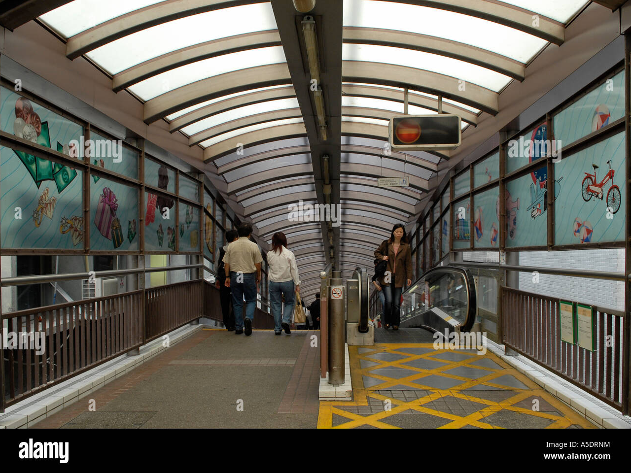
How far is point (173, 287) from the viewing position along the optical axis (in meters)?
6.43

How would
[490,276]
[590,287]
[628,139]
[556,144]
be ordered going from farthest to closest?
[590,287]
[490,276]
[556,144]
[628,139]

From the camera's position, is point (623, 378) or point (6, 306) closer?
point (623, 378)

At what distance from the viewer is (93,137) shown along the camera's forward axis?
14.9 feet

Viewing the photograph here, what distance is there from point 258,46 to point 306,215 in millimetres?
9050

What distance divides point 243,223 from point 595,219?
4.48 m

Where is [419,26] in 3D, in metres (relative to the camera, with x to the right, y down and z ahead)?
(1.22, -2.46, 5.41)

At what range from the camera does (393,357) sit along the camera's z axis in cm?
540

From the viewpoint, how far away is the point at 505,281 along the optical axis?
5481mm

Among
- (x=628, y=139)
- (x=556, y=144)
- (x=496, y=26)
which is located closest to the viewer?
(x=628, y=139)

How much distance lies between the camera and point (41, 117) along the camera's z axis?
12.1 ft

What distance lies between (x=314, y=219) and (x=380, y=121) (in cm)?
582

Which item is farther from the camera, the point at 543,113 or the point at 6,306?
the point at 6,306

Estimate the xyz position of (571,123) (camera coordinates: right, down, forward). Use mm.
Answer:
(2217, -979, 3997)

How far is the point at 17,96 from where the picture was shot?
3.38 m

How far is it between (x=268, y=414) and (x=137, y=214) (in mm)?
3149

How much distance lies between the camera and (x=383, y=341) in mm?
6389

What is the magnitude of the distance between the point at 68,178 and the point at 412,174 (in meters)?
8.35

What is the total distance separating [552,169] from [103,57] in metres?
4.68

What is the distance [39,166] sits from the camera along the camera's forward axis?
3632 mm

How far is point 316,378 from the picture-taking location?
4469mm
